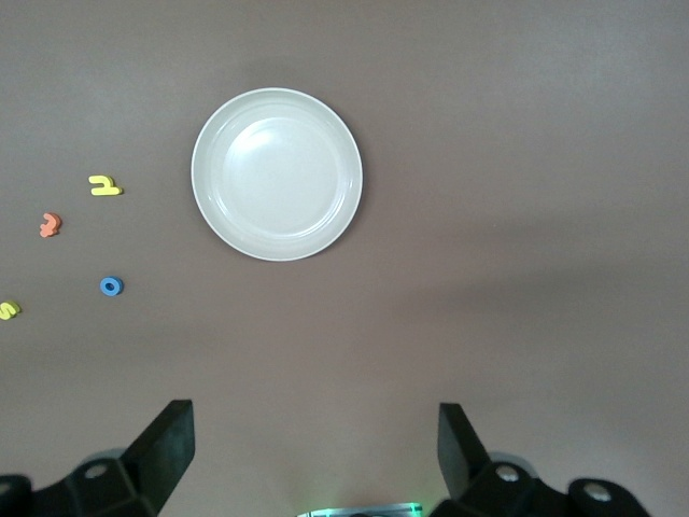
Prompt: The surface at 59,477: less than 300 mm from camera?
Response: No

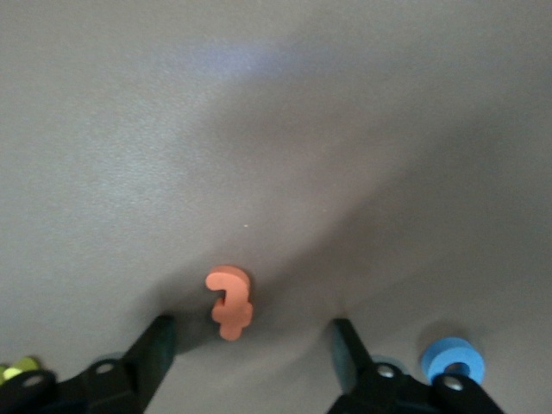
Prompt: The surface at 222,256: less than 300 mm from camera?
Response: Yes

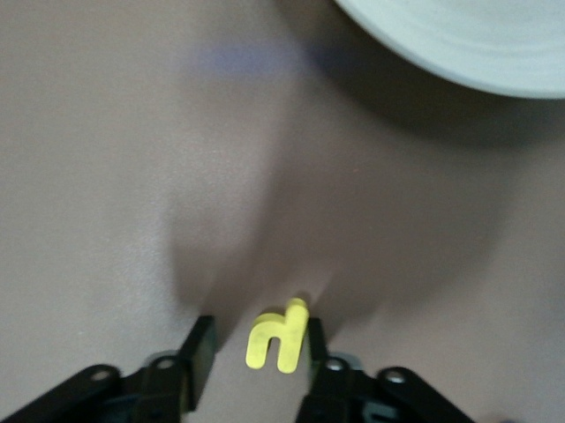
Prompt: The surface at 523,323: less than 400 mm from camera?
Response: Yes

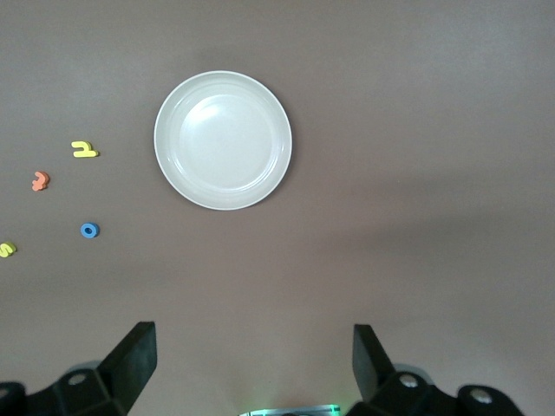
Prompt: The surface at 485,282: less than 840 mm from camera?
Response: Yes

